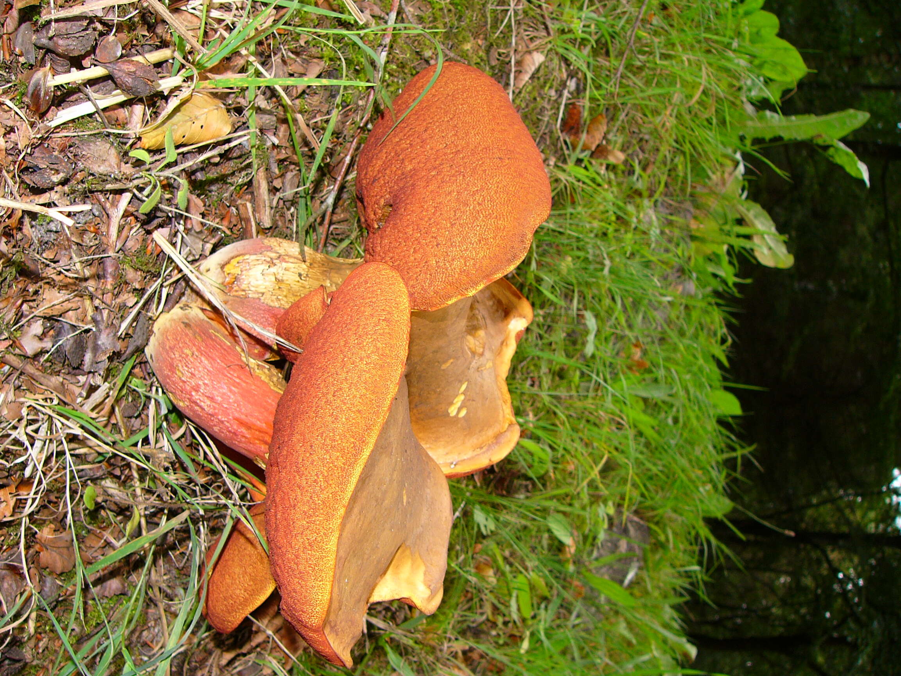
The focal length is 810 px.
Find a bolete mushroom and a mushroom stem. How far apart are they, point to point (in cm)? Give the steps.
Bolete mushroom: at (352, 474), depth ≈ 21.5 cm
Mushroom stem: at (215, 378), depth ≈ 29.0 cm
Difference across the image ≈ 6.2 cm
Depth difference = 29.0 − 21.5 = 7.5 cm
Straight-line distance = √(difference across the image² + depth difference²) = √(6.2² + 7.5²) = 9.7 cm
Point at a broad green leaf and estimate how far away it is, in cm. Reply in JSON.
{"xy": [804, 125], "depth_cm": 49.0}
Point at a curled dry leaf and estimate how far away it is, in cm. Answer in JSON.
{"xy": [190, 123], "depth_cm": 30.9}
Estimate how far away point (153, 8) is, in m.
0.293
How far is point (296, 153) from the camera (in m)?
0.348
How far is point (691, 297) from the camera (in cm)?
54.0
